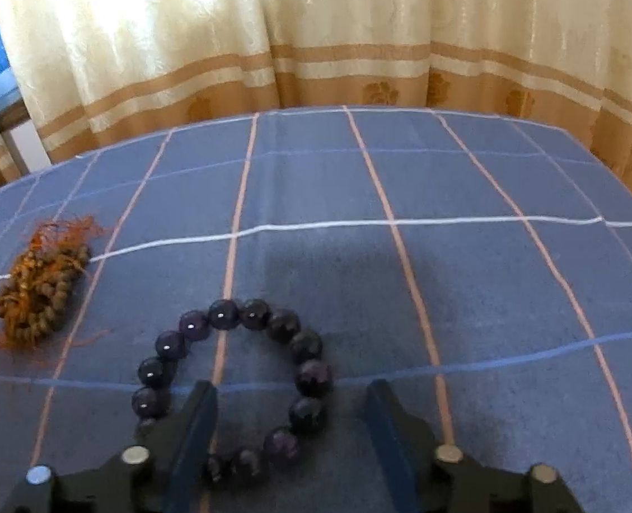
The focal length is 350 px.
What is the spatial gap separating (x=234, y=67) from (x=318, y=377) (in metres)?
0.683

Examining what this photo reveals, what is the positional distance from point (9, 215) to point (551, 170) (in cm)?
55.0

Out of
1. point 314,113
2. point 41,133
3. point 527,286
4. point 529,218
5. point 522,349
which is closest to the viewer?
point 522,349

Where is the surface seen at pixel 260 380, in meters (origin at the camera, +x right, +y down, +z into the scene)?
(-0.022, 0.050, 0.130)

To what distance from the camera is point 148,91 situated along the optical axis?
1.855 ft

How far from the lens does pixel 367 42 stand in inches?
21.85

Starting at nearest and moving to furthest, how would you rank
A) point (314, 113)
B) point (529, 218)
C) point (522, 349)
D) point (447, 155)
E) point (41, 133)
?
point (522, 349)
point (529, 218)
point (447, 155)
point (314, 113)
point (41, 133)

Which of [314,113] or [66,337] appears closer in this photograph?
[66,337]

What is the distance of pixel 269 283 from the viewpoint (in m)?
0.167

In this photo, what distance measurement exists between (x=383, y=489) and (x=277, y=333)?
2.97 inches

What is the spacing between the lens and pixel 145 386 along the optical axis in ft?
0.408

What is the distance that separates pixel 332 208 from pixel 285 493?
0.157 m

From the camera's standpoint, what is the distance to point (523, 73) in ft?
2.051

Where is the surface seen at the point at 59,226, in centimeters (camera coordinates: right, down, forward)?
(-18.4, -2.9, 19.8)

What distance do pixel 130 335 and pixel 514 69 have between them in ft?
2.967

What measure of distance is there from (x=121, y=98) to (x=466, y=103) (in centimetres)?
74.1

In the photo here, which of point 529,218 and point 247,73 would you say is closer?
point 529,218

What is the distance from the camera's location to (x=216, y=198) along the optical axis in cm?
22.6

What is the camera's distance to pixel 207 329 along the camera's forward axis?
0.147 m

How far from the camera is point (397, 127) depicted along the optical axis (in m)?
0.295

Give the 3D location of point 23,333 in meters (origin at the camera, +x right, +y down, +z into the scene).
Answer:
(-0.166, 0.038, 0.139)

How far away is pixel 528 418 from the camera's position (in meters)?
0.107

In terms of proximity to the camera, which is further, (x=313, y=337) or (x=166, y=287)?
(x=166, y=287)
